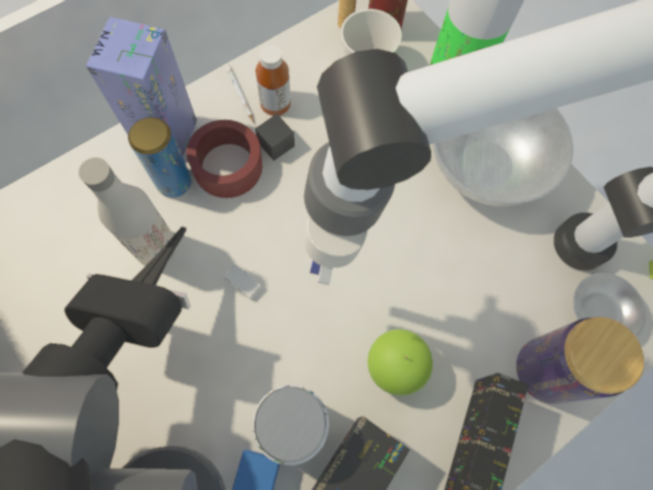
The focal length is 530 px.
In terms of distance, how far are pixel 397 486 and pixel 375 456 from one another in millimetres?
92

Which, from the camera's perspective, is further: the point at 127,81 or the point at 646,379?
the point at 646,379

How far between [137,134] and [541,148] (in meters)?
0.56

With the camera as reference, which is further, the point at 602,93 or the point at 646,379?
the point at 646,379

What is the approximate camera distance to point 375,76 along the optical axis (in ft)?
1.03

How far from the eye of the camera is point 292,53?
86.6cm

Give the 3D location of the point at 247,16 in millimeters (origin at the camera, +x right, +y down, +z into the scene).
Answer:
(-146, -420, 984)

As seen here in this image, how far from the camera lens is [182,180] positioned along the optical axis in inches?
29.16

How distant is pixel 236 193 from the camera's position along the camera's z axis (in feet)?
2.52

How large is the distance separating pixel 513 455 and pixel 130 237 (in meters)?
0.54

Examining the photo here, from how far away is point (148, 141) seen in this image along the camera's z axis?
0.65 meters

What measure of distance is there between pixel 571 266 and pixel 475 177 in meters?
0.18

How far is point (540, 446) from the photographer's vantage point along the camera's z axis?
0.68 meters

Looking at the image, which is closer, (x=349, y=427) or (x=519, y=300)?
(x=349, y=427)

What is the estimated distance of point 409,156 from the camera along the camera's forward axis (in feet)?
1.04

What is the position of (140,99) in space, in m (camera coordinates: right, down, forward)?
(-0.228, -0.178, 0.654)

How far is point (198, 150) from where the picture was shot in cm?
76.1
